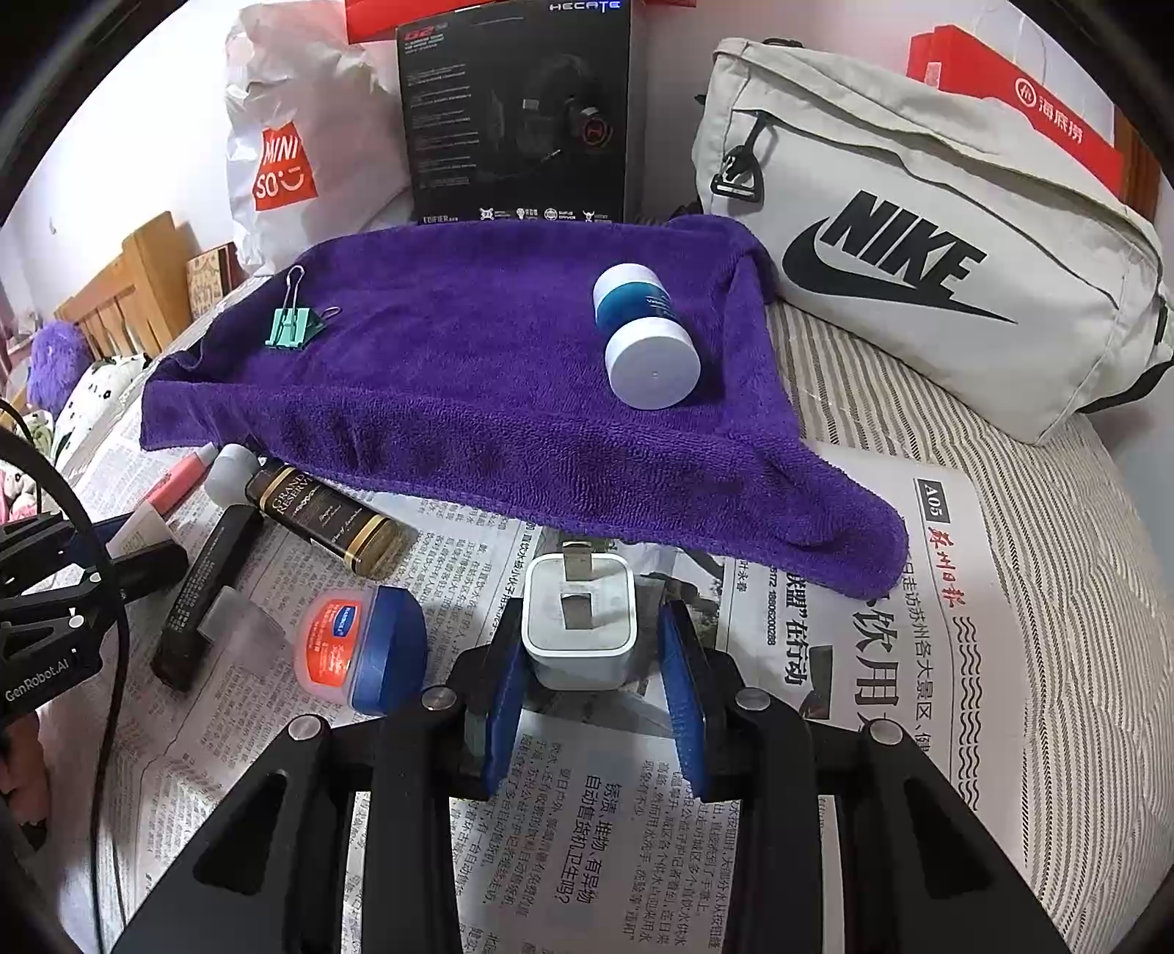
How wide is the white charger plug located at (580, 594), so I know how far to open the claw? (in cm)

Best guess: 2.7 cm.

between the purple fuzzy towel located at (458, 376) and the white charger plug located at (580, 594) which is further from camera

My answer is the purple fuzzy towel.

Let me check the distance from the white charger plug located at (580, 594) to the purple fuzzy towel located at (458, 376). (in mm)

Around 138 mm.

